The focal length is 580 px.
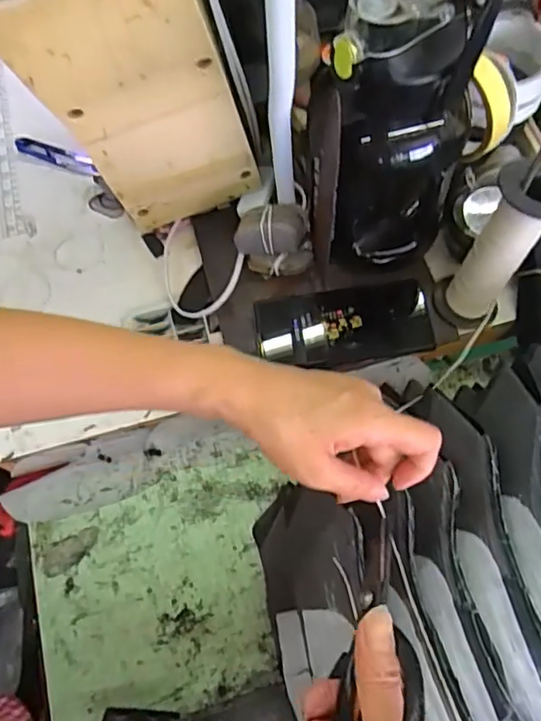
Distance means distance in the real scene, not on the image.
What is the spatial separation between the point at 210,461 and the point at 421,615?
237 millimetres

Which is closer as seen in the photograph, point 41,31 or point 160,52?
point 41,31

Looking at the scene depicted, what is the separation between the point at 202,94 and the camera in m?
0.46

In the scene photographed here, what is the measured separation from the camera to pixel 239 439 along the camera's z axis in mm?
532

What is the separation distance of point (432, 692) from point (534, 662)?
0.200ft

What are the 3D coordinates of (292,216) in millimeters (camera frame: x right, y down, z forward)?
(20, -128, 521)

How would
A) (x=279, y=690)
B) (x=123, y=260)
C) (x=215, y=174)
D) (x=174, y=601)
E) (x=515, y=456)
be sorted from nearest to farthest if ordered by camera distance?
1. (x=515, y=456)
2. (x=279, y=690)
3. (x=174, y=601)
4. (x=215, y=174)
5. (x=123, y=260)

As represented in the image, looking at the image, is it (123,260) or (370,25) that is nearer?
(370,25)

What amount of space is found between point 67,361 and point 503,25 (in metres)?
0.49

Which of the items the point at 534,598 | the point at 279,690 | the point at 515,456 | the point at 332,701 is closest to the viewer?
the point at 332,701

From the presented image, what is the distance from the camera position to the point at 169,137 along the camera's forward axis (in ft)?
1.62

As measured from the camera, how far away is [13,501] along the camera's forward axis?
0.53 metres

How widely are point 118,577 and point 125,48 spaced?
0.40m

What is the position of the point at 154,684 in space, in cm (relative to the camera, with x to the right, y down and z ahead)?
(-9.1, 25.5, 45.5)

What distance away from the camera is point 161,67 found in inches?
16.48

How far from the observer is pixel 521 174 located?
1.377ft

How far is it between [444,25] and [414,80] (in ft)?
0.13

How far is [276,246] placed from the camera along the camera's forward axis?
1.752 feet

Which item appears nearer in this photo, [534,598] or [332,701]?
[332,701]

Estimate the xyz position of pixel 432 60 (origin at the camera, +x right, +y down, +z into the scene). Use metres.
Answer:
(0.105, -0.194, 0.380)

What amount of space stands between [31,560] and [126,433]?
0.432 feet

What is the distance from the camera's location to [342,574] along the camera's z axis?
37.8 cm

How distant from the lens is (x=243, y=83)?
52.5 cm
